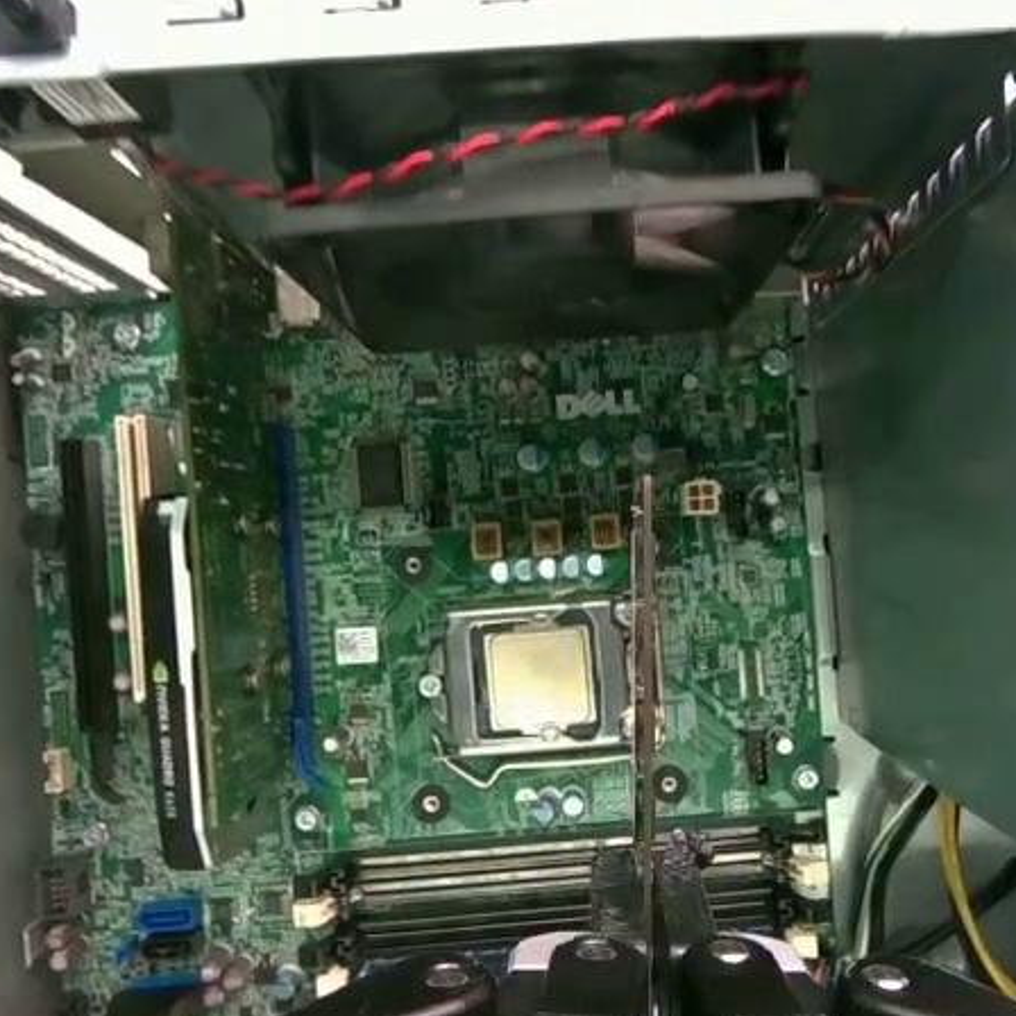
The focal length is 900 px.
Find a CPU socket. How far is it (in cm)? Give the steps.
Pixel: (534, 672)
Endpoints: (530, 607), (541, 752)
Size in pixels = √((541 - 530)² + (752 - 607)²) = 145 px
Actual size ≈ 4.5 cm
Distance = focal length × actual size / size in pixels = 900 × 4.5 / 145 = 27.9 cm
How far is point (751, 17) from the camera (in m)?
0.129
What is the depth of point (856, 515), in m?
0.266
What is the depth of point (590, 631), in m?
0.280
